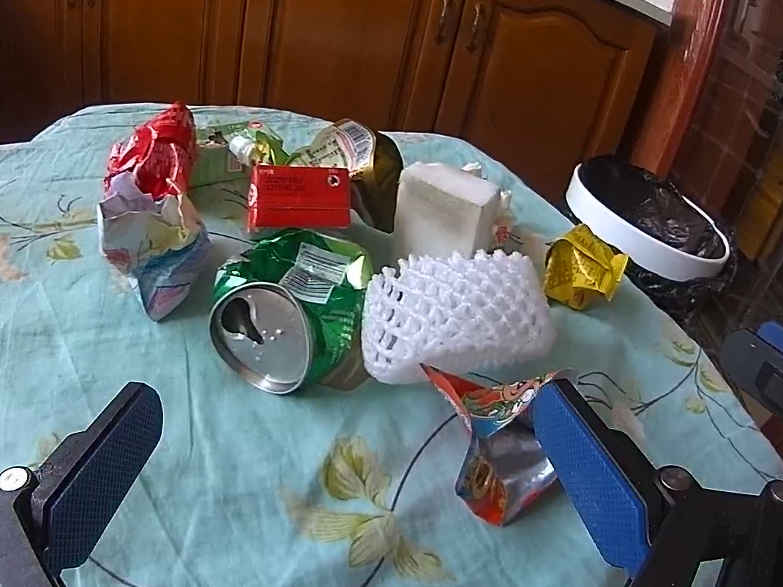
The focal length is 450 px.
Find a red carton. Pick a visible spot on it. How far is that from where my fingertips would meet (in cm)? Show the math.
Where the fingertips would meet: at (343, 372), depth ≈ 13.1 cm
Red carton: at (298, 197), depth ≈ 22.1 cm
Forward = object depth - fingertip depth = 22.1 - 13.1 = 9.0 cm
Right of the fingertips ≈ -2.2 cm
Down from the fingertips ≈ -6.3 cm
Distance = √(forward² + right² + down²) = √(9.0² + (-2.2)² + (-6.3)²) = 11.2 cm
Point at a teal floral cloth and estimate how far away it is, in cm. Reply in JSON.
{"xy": [0, 330], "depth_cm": 18.8}
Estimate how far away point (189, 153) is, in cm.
30.3
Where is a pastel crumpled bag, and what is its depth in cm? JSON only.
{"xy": [154, 249], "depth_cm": 21.2}
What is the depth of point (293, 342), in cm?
18.5
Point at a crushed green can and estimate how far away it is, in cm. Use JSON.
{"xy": [286, 319], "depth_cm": 18.4}
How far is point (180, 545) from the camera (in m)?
0.130
